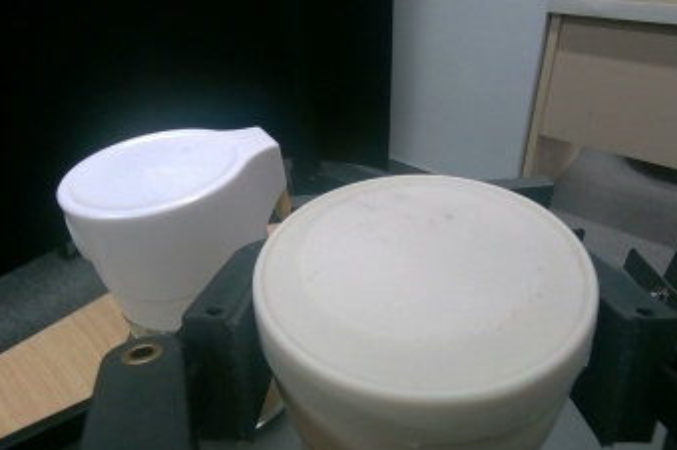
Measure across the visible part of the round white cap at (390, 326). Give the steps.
Actual span ≈ 5.2 cm
Edges: (257, 326), (594, 326)
Apparent span = 594 - 257 = 337 px
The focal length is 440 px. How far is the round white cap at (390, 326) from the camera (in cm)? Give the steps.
Distance from the camera = focal length · actual span / apparent span = 440 · 5.2 / 337 = 6.8 cm
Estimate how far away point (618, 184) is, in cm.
182.7
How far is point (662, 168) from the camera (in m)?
1.909
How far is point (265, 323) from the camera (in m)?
0.069
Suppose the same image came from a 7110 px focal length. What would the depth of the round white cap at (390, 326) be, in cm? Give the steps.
Distance from the camera = focal length · actual span / apparent span = 7110 · 5.2 / 337 = 109.7 cm
